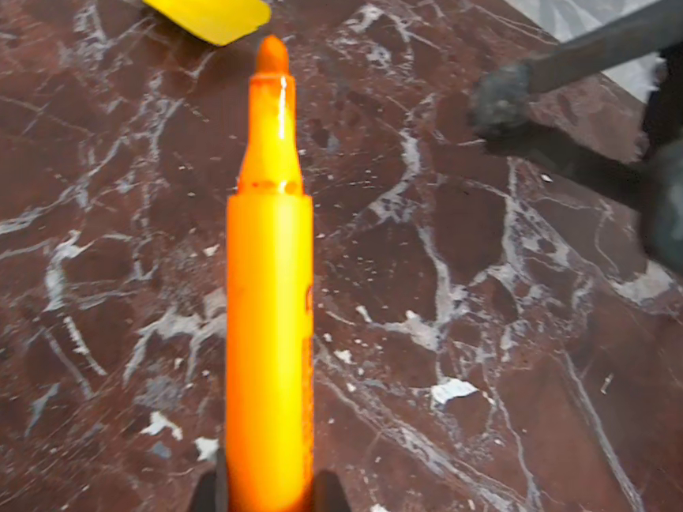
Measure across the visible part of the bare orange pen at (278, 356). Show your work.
Real size: about 1.3 cm
Opposite edges: (226, 356), (311, 356)
Apparent size = 311 - 226 = 85 px
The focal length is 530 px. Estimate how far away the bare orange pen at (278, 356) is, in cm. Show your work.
Depth = focal length * real size / apparent size = 530 * 1.3 / 85 = 8.1 cm
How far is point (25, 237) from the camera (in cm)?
26.4
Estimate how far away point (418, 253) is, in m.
0.328
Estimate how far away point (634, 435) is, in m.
0.296
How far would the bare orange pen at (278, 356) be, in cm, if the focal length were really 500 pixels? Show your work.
Depth = focal length * real size / apparent size = 500 * 1.3 / 85 = 7.6 cm
